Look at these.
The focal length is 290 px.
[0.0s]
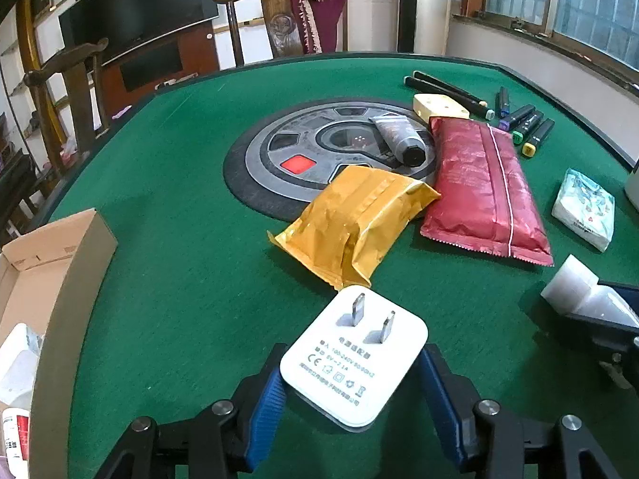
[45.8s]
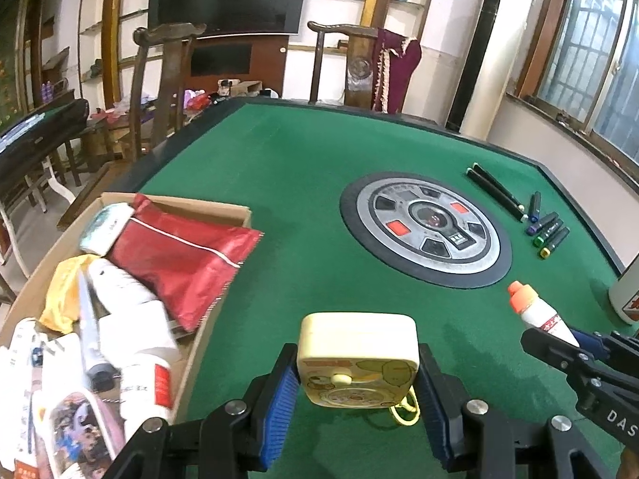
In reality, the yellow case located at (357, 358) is 4 cm wide.
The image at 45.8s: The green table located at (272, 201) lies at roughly 32 cm from the camera.
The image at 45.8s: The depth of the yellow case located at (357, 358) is 10 cm.
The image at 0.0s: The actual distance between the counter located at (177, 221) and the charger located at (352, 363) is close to 17 cm.
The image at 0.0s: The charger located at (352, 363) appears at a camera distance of 10 cm.
